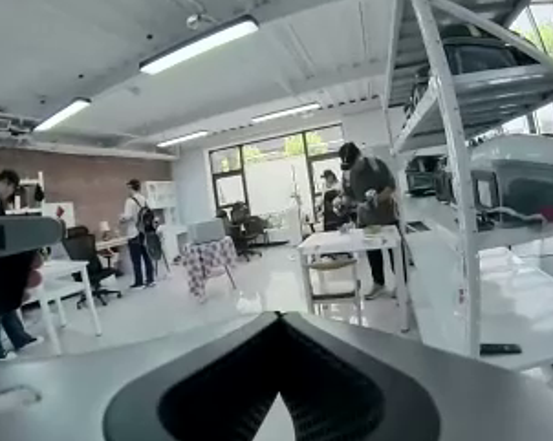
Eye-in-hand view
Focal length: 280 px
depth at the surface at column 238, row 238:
486.6 centimetres
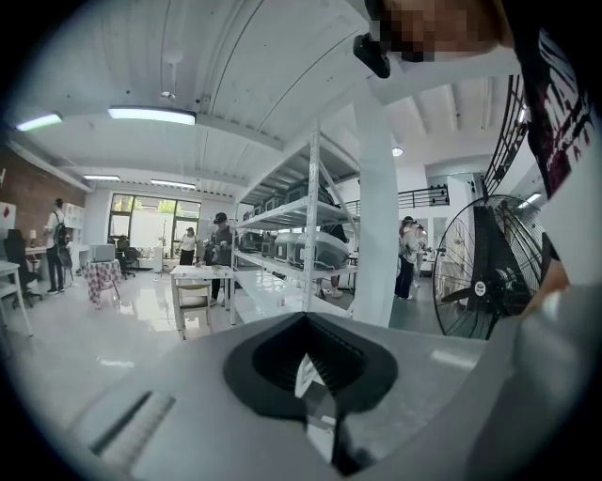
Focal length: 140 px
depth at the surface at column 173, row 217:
342.3 centimetres
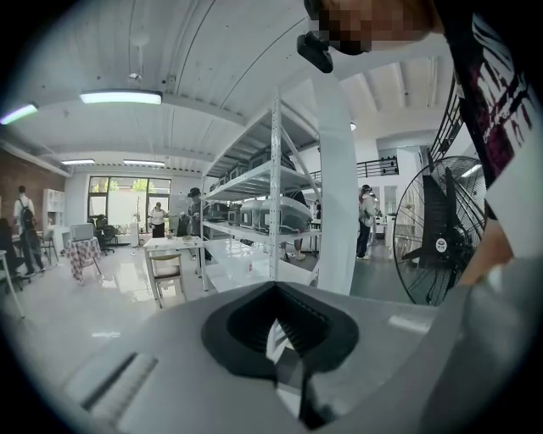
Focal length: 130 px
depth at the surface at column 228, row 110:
165.1 centimetres
